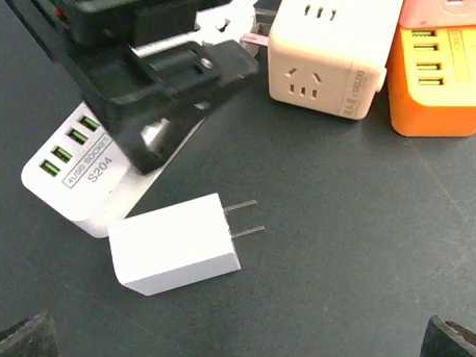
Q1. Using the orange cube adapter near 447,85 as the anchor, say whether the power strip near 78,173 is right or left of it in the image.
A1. left

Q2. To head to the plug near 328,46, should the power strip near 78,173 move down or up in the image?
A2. up

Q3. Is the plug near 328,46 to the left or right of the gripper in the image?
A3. right

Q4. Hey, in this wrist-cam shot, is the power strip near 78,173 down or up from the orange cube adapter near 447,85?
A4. down

